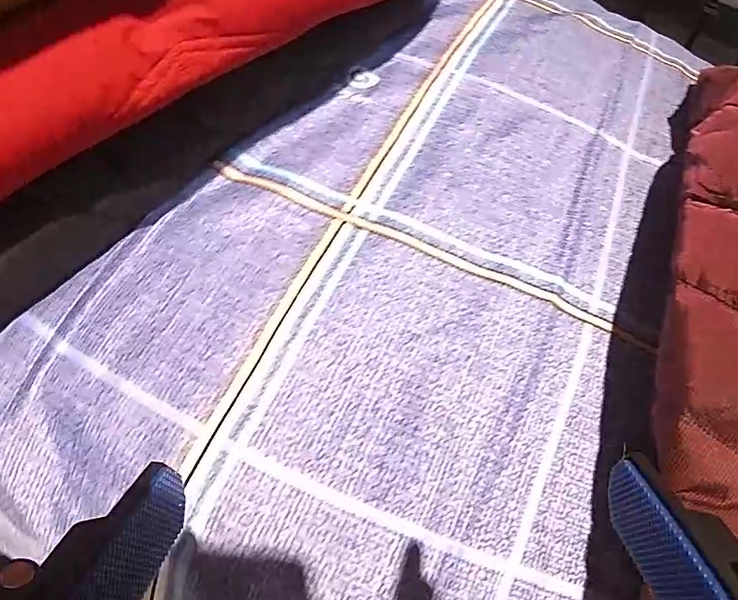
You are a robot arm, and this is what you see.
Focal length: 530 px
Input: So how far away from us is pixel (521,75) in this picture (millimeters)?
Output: 373 millimeters.
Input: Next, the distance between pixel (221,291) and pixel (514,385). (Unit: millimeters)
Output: 162 millimeters.
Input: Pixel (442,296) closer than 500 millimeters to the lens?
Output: Yes.
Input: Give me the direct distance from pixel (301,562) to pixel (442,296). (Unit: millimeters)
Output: 155 millimeters.
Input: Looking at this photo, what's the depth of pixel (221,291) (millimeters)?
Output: 276 millimeters.
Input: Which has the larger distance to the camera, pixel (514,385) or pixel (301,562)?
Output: Pixel (514,385).
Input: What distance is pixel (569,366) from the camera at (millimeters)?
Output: 269 millimeters.
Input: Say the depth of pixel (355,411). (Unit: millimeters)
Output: 251 millimeters.
